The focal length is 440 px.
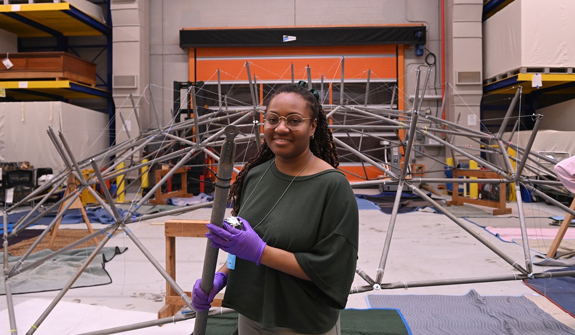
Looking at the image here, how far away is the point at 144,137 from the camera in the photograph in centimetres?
650

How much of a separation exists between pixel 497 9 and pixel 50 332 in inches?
468

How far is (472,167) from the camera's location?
9.86 meters

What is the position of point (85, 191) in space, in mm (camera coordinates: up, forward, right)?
(-504, 9297, -4305)

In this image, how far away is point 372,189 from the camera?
39.4 feet

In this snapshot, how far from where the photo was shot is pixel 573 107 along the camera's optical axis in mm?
9031

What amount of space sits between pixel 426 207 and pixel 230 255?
7.69m

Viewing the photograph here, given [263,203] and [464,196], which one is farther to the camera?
[464,196]

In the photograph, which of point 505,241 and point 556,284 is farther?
point 505,241

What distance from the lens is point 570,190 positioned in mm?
3006

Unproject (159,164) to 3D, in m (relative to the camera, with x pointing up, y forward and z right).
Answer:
(0.08, 11.01, -3.23)

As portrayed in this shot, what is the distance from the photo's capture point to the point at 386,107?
11086mm

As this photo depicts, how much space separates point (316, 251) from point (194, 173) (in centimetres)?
1008

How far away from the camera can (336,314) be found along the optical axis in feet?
5.06

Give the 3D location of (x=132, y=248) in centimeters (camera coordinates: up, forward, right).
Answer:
(-108, 583, -207)

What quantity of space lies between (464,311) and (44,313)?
314 cm

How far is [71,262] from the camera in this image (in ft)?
16.7

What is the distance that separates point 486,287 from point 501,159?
262 inches

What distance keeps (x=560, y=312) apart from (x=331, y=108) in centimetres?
349

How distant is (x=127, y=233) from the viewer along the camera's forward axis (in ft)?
11.4

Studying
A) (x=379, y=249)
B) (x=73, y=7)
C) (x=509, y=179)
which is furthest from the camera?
(x=73, y=7)

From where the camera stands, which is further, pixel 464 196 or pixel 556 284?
pixel 464 196

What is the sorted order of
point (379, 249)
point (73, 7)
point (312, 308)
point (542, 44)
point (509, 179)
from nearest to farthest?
point (312, 308), point (509, 179), point (379, 249), point (542, 44), point (73, 7)
